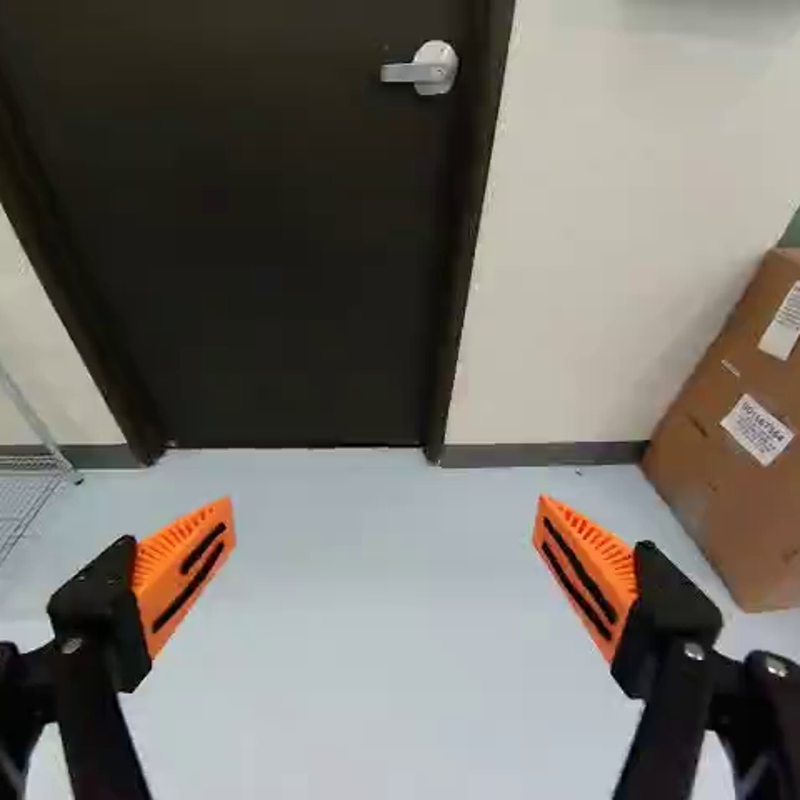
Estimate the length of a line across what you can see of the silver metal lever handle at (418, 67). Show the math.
True size ≈ 13.8 cm
Edge pixels: (382, 67), (457, 67)
Apparent size = 457 - 382 = 75 px
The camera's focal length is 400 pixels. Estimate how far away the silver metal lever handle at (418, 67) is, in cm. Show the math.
Depth = focal length * true size / apparent size = 400 * 13.8 / 75 = 73.6 cm
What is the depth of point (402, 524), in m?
1.097
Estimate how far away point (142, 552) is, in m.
0.137
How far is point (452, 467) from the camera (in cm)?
126.3
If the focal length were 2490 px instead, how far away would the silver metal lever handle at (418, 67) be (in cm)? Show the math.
Depth = focal length * true size / apparent size = 2490 * 13.8 / 75 = 458.2 cm
